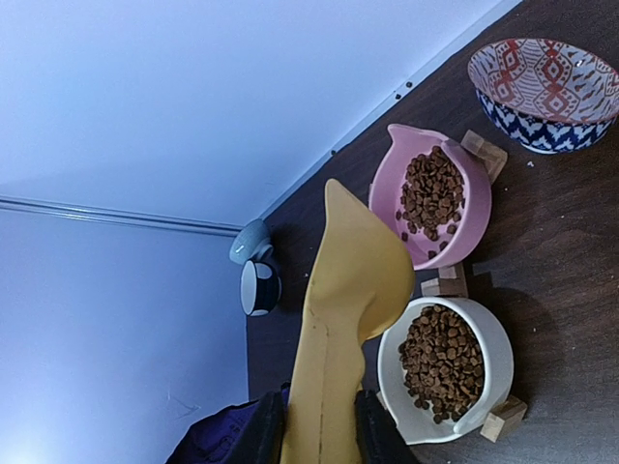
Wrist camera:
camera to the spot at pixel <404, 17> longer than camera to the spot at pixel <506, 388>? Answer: Yes.
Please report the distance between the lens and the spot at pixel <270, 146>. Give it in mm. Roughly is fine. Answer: 562 millimetres.
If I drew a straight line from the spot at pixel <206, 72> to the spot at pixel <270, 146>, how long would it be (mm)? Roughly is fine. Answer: 200 millimetres.
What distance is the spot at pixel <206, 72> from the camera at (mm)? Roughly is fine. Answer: 384 millimetres.
